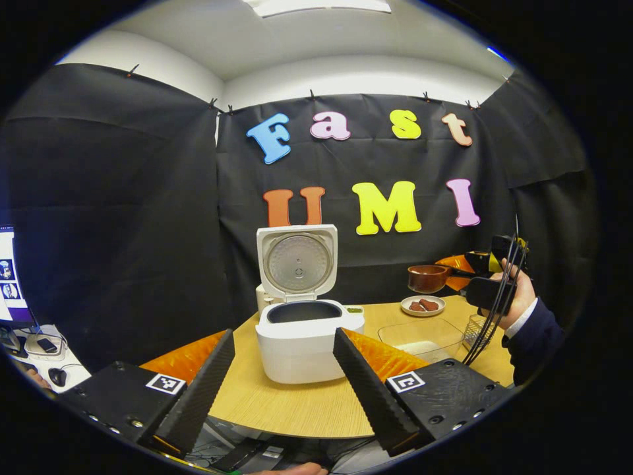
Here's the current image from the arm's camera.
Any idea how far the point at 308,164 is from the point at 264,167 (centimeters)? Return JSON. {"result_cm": 24.2}
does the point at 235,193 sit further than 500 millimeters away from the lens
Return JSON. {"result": true}
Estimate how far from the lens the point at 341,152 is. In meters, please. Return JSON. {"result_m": 1.019}
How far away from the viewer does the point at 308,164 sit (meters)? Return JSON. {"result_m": 1.042}
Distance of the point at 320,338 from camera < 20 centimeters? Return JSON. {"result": false}
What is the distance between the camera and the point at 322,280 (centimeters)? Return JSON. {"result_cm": 60.6}
